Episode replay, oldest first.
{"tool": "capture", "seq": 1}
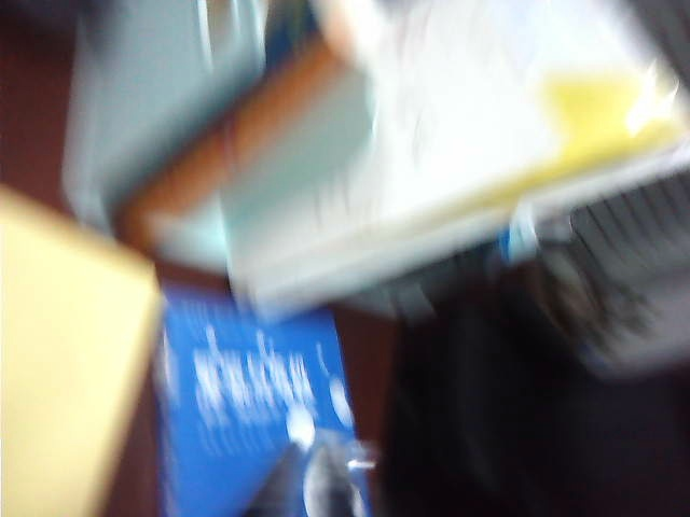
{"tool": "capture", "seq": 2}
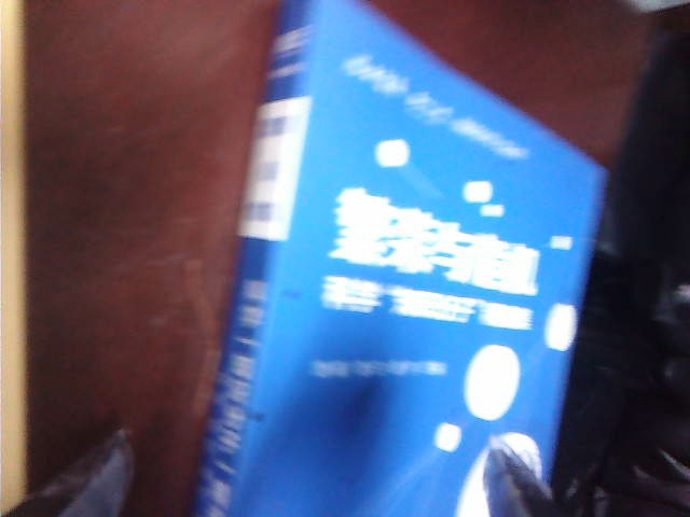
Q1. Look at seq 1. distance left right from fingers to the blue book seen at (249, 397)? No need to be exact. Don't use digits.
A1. Left by six centimetres

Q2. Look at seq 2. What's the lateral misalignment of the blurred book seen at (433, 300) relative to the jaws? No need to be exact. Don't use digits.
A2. Right by three centimetres

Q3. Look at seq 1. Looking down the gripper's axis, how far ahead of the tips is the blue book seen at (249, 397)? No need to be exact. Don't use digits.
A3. Eighteen centimetres

